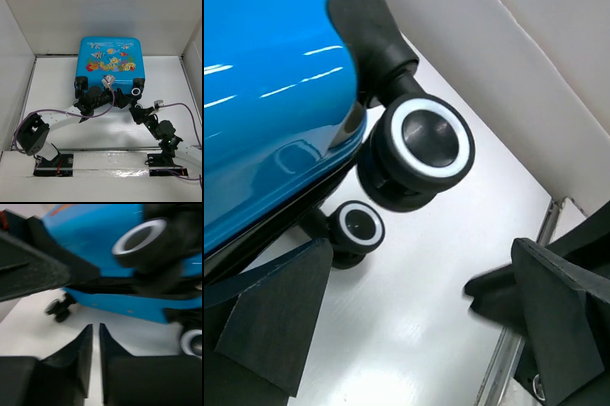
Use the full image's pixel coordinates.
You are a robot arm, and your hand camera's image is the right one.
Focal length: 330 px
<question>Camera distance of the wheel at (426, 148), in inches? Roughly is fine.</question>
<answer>7 inches.</answer>
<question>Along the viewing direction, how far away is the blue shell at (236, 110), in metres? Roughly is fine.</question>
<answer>0.12 metres.</answer>
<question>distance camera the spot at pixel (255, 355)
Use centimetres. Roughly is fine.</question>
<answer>9 centimetres.</answer>
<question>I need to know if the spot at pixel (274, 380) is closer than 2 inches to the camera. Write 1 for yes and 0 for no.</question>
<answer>0</answer>
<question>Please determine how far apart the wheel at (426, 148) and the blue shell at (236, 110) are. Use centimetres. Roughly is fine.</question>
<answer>9 centimetres.</answer>
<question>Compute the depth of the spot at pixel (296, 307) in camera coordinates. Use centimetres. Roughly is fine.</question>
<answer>12 centimetres.</answer>
